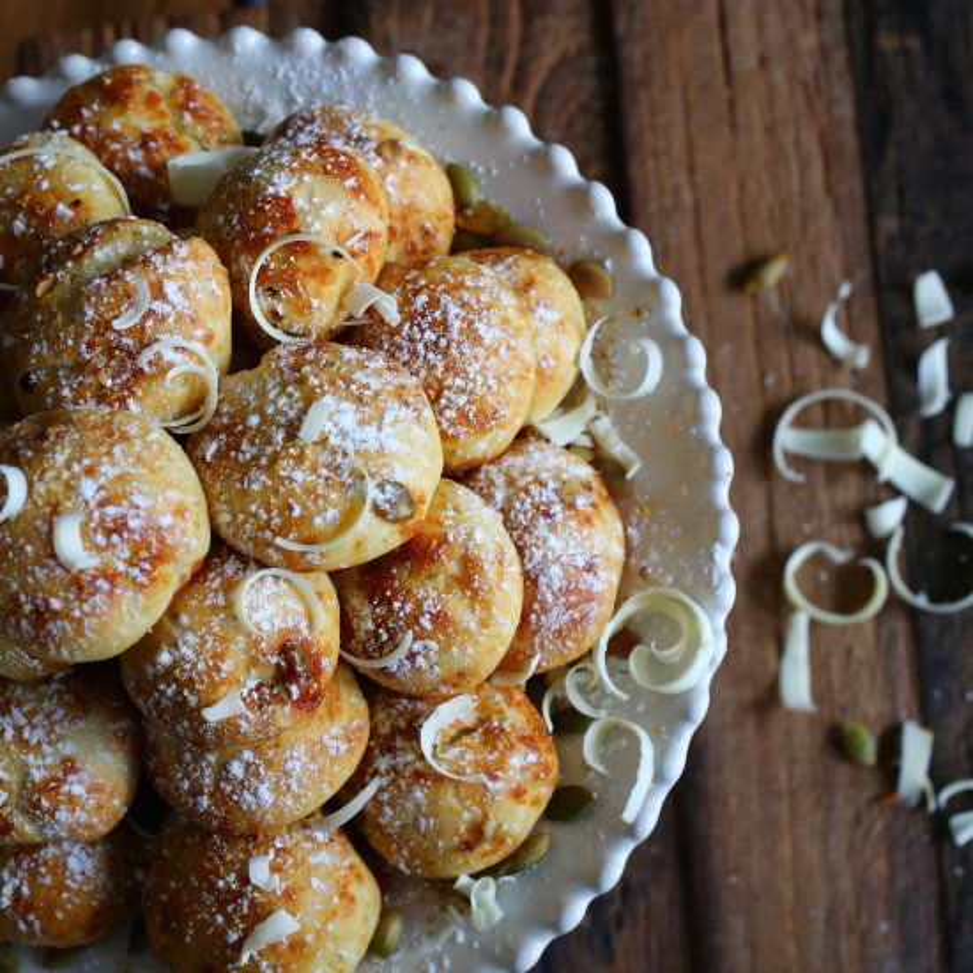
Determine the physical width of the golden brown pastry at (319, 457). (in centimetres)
4.5 centimetres
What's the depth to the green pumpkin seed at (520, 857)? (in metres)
0.392 metres
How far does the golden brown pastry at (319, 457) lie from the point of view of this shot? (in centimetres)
35.0 centimetres
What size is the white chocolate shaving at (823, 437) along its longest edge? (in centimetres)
3.1 centimetres
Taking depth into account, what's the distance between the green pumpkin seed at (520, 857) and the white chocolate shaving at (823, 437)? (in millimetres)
157 millimetres
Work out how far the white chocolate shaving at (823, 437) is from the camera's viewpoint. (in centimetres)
49.0 centimetres
